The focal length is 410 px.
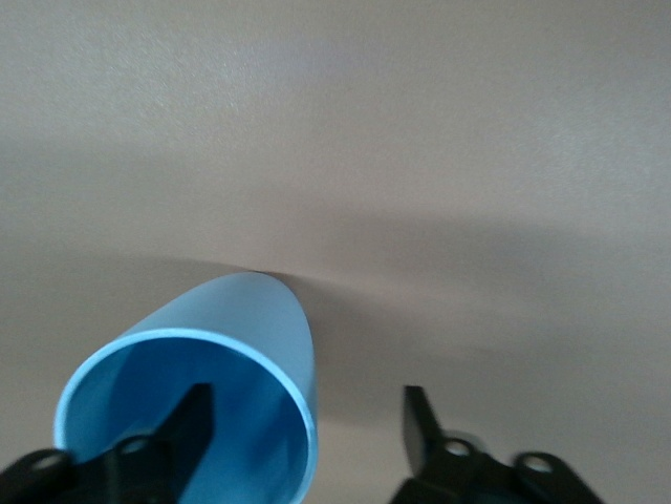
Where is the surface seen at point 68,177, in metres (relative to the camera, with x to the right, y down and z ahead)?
(-0.138, -0.039, 0.206)

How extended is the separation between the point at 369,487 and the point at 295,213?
176 mm

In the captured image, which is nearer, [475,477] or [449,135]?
[475,477]

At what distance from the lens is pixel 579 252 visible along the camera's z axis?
0.22 m

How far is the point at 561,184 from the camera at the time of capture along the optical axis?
0.686ft

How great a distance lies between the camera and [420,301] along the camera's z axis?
0.22 meters

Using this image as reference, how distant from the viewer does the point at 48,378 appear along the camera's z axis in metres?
0.23

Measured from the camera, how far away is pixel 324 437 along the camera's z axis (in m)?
0.24

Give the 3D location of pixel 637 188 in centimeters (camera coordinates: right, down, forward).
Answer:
(15.7, -3.4, 21.0)

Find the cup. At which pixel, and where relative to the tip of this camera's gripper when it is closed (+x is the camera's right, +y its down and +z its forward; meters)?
[211,363], offset (-0.053, -0.005, 0.039)

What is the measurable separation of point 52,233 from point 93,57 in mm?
92

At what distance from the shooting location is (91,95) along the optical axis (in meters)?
0.20

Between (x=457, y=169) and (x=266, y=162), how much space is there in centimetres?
9.7

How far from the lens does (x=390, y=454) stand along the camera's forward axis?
24.5cm

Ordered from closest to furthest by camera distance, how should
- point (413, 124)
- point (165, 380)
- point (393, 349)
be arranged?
point (165, 380) < point (413, 124) < point (393, 349)

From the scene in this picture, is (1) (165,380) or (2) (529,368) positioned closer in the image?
(1) (165,380)

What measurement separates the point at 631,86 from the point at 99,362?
0.844 feet

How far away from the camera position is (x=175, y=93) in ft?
0.65
